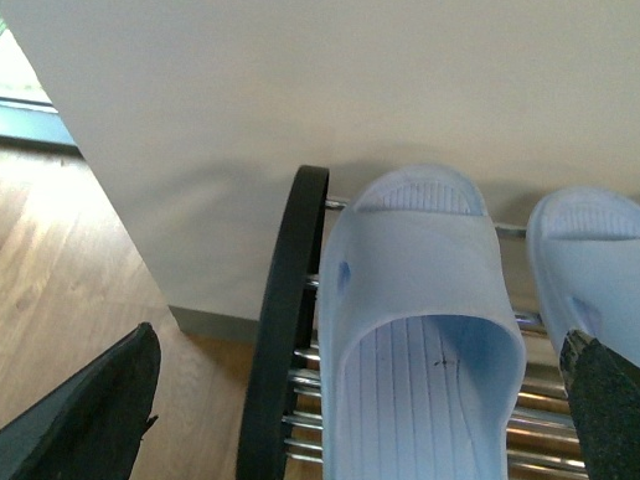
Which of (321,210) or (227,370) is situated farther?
(227,370)

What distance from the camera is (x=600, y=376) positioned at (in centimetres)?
8.5

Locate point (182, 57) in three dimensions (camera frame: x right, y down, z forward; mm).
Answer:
(-80, -106, 286)

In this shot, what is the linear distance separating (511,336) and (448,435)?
0.192ft

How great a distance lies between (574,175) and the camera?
0.34 metres

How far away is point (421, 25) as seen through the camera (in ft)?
0.82

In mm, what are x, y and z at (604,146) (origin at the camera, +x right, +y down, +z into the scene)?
(180, -59, 314)

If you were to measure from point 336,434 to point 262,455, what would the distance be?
0.04m

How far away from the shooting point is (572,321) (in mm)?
271

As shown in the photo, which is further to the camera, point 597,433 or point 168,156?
point 168,156

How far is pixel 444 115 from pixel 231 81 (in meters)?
0.13

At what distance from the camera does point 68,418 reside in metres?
0.07

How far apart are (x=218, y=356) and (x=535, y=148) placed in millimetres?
572

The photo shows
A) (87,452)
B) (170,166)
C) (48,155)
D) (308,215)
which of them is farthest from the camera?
(48,155)

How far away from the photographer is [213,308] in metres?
0.66

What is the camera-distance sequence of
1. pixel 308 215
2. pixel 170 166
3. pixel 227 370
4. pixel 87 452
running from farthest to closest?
1. pixel 227 370
2. pixel 170 166
3. pixel 308 215
4. pixel 87 452

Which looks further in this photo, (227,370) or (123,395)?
(227,370)

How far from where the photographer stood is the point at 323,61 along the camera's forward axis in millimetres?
276

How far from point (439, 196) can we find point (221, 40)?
0.15 metres

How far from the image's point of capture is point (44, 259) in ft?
2.67

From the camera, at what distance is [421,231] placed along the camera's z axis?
0.868 feet

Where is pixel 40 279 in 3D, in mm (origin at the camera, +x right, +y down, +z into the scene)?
(-457, 65, 794)
